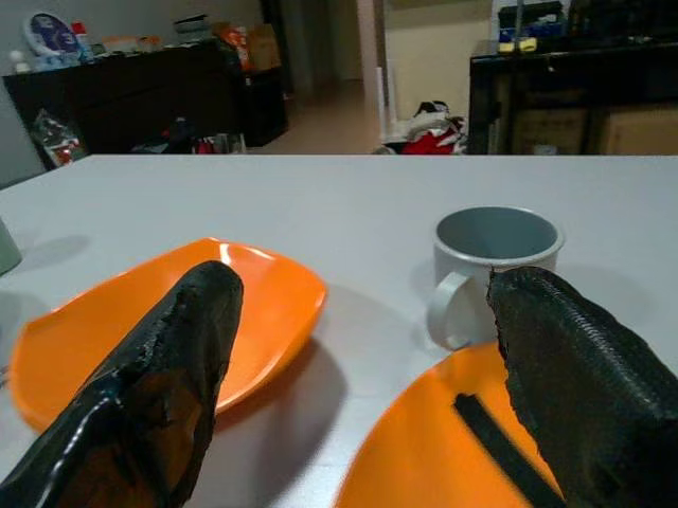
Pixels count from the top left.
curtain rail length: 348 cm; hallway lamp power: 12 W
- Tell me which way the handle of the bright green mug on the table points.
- The mug is grey, not green; its handle points left, toward the camera.
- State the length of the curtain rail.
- The curtain rail is 348 cm long.
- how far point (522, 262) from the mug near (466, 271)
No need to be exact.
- about 3 centimeters
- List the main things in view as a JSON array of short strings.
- ["bowl", "mug", "plate", "black strip", "table", "gripper fingers", "dark cabinet", "cardboard boxes", "pile of cloth"]
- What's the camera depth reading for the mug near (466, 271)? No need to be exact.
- about 25 centimeters
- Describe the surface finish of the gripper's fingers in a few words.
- black, shiny and wrinkled
